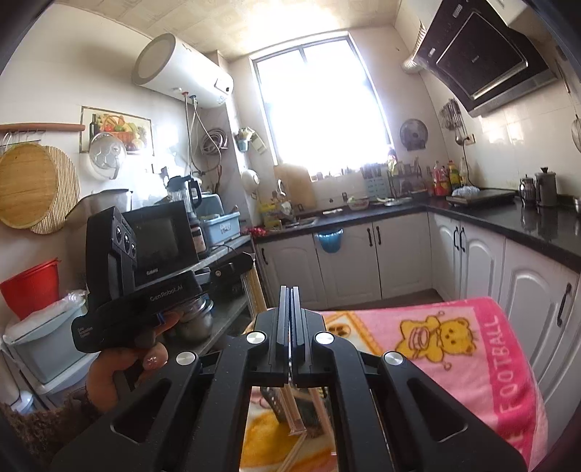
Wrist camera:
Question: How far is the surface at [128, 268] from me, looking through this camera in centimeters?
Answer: 16.5 centimeters

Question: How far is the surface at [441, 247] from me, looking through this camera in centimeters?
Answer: 117.6 centimeters

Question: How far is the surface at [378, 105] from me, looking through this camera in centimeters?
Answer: 176.6 centimeters

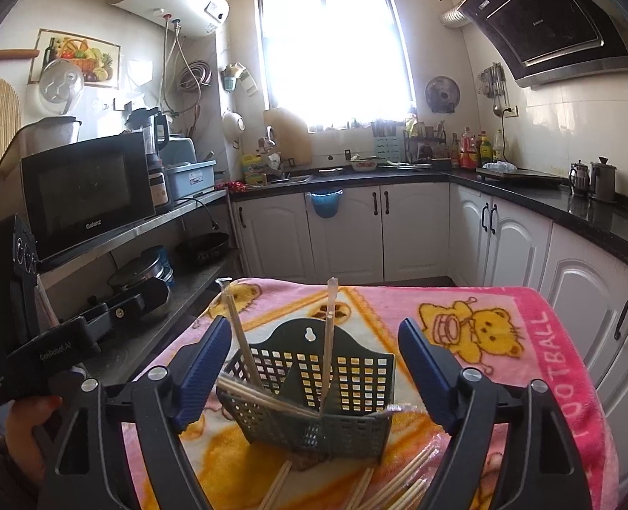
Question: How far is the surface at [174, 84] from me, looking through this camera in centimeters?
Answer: 127.6 centimeters

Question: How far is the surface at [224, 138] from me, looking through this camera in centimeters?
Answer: 156.3 centimeters

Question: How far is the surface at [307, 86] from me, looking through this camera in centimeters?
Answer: 172.3 centimeters

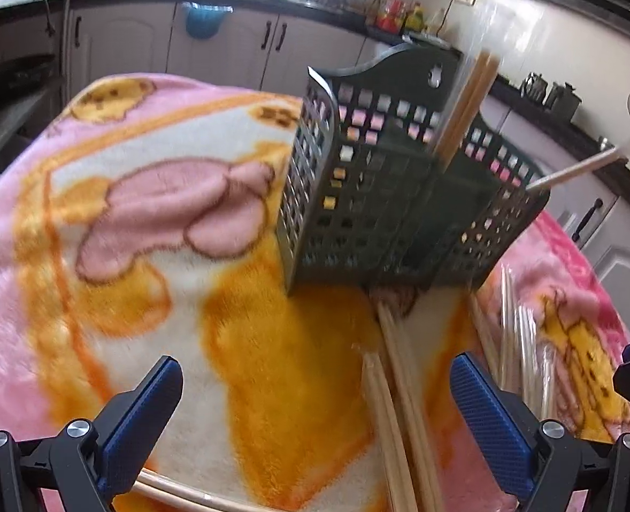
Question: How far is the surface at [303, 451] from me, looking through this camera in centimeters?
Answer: 13.7 centimeters

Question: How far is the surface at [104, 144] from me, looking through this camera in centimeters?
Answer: 27.9 centimeters

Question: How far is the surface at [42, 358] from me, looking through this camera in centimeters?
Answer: 12.4 centimeters

